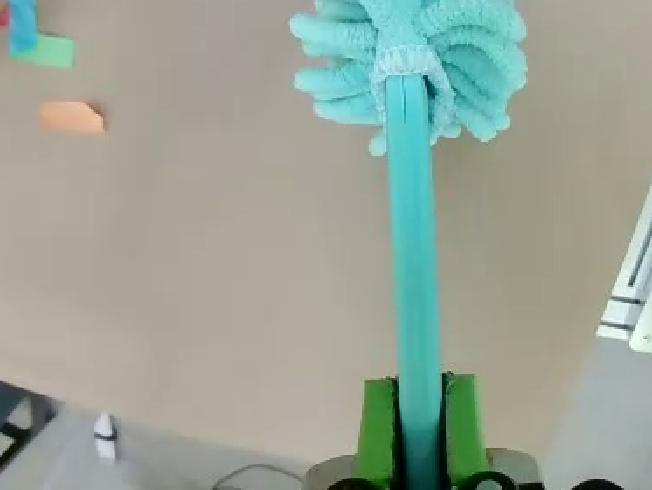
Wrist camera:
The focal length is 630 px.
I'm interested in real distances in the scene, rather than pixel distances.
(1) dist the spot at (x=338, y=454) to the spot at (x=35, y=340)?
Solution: 27.5 centimetres
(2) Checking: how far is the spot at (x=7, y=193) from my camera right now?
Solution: 44.4 centimetres
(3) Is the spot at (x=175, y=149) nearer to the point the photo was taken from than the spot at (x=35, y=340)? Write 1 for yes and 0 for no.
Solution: 1
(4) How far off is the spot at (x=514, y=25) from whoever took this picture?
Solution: 14.0 centimetres
